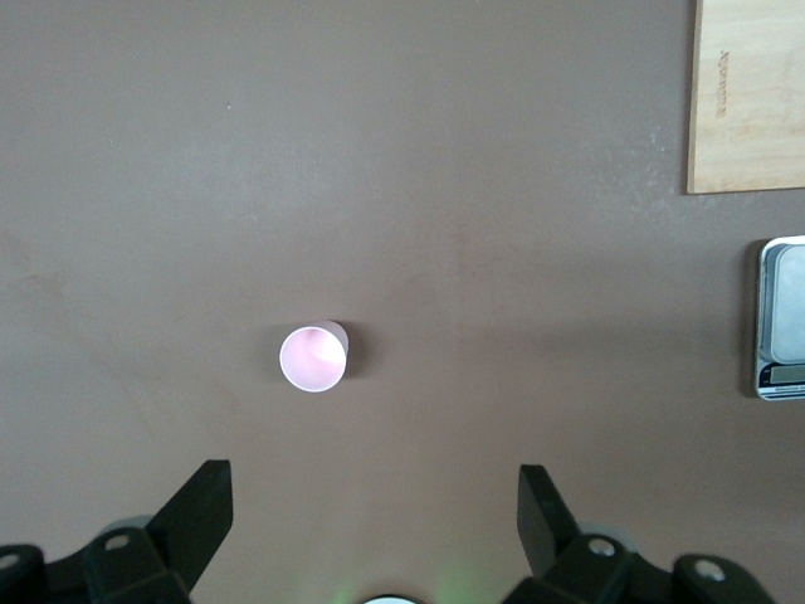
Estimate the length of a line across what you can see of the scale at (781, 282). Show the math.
Physical size ≈ 20.3 cm
Edge pixels: (779, 238), (779, 399)
Size in pixels = 399 − 238 = 161 px
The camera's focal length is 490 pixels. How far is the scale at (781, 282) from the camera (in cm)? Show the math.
Depth = focal length × physical size / size in pixels = 490 × 20.3 / 161 = 61.8 cm
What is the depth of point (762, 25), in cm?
53.6
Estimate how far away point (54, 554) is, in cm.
72.2
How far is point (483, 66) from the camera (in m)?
0.565
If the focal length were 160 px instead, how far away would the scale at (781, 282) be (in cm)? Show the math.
Depth = focal length × physical size / size in pixels = 160 × 20.3 / 161 = 20.2 cm
